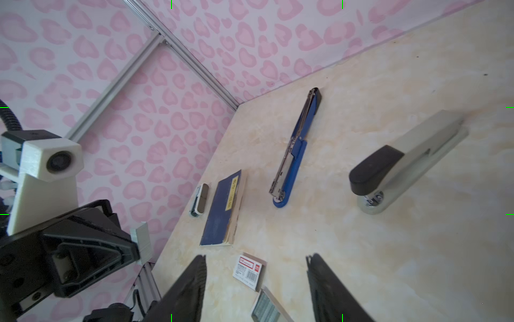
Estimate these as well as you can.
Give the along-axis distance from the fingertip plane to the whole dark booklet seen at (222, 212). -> 308 mm
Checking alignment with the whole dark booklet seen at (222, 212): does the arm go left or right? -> left
